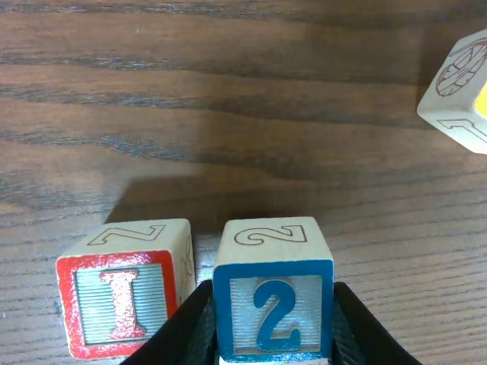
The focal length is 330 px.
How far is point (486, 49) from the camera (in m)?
0.093
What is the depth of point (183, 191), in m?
0.112
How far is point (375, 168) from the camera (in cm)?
11.7
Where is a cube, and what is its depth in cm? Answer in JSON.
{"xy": [274, 265], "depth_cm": 7.8}
